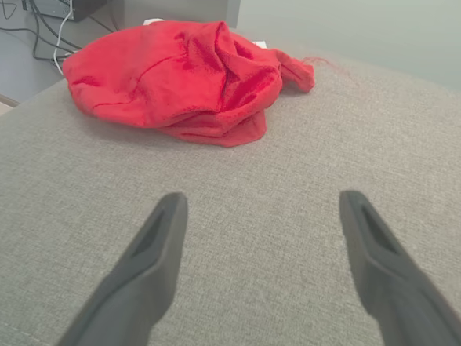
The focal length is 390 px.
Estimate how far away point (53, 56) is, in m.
1.173
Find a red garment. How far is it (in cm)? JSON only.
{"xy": [170, 76], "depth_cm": 27.7}
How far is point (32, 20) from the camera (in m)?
1.333
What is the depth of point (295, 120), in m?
0.340
